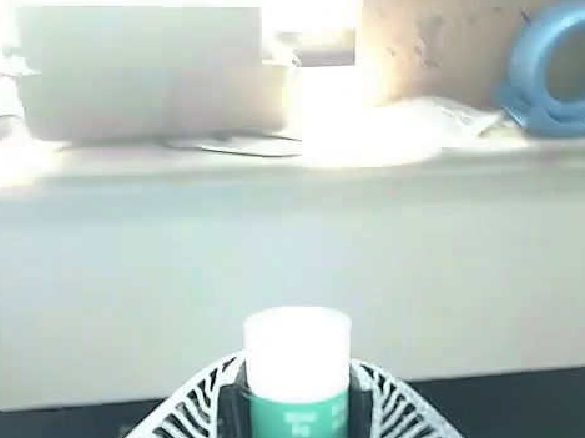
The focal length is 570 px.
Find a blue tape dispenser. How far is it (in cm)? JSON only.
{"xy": [578, 69], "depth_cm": 43.7}
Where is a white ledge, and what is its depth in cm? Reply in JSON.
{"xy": [322, 263], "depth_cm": 45.9}
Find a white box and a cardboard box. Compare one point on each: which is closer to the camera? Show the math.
White box: pixel (149, 69), depth ≈ 37.6 cm
Cardboard box: pixel (447, 39), depth ≈ 45.1 cm
Depths: 37.6 < 45.1
Answer: white box
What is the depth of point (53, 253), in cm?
43.0
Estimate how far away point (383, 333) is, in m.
0.509
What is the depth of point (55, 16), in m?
0.347
